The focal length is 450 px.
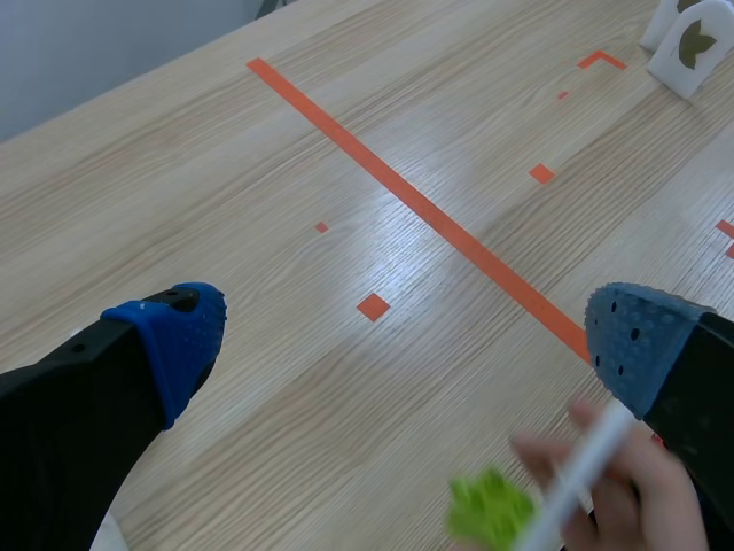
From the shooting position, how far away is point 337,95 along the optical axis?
1.584ft

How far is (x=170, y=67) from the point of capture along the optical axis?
50.6 cm

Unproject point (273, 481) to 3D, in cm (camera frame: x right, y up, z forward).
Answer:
(-6.6, -13.3, 30.4)

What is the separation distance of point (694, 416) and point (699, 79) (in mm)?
527

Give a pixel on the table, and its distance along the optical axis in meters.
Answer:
(228,172), 0.431 meters

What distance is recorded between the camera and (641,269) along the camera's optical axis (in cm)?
38.1

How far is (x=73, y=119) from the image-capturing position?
0.46 m

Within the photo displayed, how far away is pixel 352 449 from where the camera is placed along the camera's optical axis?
0.31 m

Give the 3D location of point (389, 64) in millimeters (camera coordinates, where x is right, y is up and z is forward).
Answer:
(21, 249, 507)

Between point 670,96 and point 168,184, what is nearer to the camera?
point 168,184

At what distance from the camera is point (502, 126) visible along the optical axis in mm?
461

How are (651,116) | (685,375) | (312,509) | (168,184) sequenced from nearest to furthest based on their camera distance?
(685,375) < (312,509) < (168,184) < (651,116)

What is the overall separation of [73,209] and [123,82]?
30.56 inches

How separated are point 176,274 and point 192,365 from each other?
0.999ft

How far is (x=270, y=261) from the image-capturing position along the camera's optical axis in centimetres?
38.5

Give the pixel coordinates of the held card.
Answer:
[585,471]

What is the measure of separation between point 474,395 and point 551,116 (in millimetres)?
312

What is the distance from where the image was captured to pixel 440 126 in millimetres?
461

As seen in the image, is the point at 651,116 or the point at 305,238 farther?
the point at 651,116
